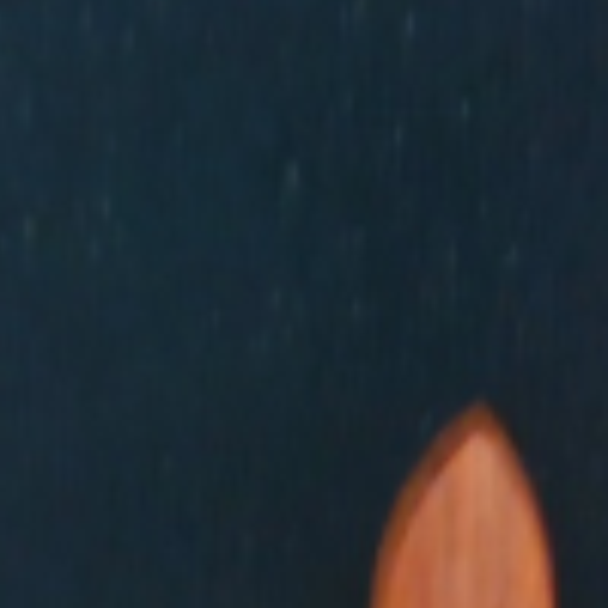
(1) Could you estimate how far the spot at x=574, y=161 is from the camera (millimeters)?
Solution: 164 mm
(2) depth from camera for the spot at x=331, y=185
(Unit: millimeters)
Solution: 163 mm
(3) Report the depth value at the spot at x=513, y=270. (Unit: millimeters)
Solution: 164 mm
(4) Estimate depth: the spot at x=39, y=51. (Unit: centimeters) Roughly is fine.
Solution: 16 cm
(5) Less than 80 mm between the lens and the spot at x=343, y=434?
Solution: no
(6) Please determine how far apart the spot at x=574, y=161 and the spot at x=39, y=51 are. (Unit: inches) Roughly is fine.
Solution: 2 in
